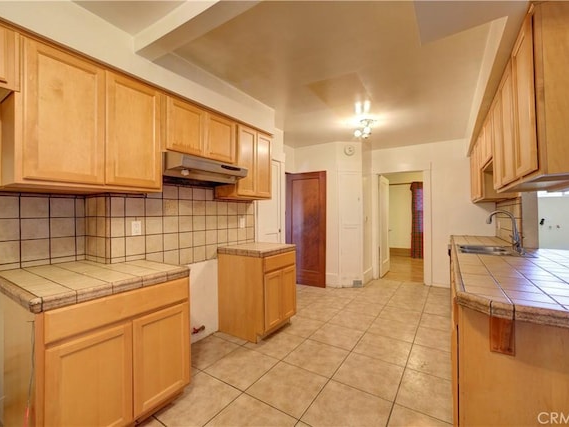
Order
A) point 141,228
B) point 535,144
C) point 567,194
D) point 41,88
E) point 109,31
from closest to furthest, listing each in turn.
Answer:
point 535,144
point 41,88
point 109,31
point 141,228
point 567,194

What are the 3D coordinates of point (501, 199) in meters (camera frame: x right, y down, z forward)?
(2.63, -0.17, 2.99)

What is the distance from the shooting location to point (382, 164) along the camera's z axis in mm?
4550

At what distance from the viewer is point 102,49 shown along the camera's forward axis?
1.55 metres

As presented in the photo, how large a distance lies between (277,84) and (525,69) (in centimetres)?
175

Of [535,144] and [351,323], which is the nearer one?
[535,144]

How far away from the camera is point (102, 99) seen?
1.57 metres

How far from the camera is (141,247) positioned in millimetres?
1974

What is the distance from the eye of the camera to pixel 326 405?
62.8 inches

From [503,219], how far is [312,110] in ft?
9.06

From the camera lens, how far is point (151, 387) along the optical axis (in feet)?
4.87

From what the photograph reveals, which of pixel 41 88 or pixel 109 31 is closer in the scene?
pixel 41 88

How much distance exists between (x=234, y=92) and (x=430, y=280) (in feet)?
13.3

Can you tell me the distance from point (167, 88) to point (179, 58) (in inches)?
11.9

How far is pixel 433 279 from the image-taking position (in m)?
4.12

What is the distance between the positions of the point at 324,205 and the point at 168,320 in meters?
3.16

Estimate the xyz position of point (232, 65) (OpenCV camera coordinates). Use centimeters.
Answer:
(-42, -119, 207)

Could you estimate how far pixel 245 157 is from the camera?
2546mm

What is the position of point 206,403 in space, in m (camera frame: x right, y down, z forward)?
(-0.49, 1.21, 1.64)

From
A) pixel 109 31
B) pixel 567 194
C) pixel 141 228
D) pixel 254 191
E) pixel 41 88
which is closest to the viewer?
pixel 41 88

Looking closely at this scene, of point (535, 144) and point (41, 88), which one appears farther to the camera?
point (41, 88)

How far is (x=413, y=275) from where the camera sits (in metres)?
4.91

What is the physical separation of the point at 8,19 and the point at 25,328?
4.67 ft
